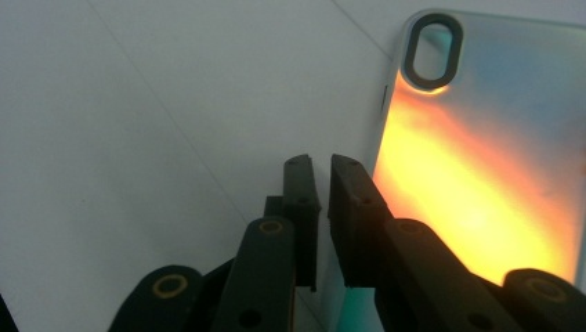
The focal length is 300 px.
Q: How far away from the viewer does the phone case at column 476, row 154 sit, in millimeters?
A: 116 millimeters
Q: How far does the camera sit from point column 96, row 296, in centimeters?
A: 12.9 centimeters
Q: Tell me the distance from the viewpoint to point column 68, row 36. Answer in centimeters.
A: 15.1 centimeters
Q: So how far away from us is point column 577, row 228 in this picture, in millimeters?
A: 108 millimeters
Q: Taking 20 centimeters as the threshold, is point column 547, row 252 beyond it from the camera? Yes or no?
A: no
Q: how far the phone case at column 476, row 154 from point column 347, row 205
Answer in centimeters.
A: 6.9 centimeters
